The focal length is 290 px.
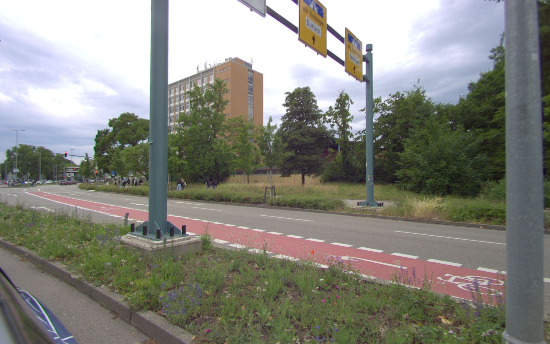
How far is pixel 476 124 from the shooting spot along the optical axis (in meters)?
24.8

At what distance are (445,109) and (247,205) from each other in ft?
65.3

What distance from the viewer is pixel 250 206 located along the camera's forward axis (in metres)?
18.1

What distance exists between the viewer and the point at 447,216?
10.9m

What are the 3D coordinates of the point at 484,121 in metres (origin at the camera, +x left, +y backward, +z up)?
(-18.88, -25.19, 4.26)

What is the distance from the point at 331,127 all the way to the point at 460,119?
507 inches

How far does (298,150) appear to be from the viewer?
29840 mm

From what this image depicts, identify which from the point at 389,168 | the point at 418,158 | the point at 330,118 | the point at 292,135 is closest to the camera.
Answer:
the point at 418,158

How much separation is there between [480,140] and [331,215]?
56.4ft

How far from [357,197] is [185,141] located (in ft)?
86.1

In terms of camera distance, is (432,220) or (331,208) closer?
(432,220)

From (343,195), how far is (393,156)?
7.72m

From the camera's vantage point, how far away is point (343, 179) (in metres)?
33.5

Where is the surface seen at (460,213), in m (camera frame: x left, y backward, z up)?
(-7.11, -10.70, -1.54)

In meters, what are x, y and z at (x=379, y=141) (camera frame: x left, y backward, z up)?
(-12.46, -32.66, 3.25)

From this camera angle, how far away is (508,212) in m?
9.96

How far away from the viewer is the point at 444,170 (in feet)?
61.7

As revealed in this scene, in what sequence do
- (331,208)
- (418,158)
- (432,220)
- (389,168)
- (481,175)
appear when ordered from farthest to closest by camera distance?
(389,168), (418,158), (481,175), (331,208), (432,220)

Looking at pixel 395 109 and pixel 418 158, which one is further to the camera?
pixel 395 109

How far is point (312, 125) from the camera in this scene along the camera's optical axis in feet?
102

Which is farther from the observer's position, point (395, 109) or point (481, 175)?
point (395, 109)

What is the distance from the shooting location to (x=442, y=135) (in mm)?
22137

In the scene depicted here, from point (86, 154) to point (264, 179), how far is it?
115 feet
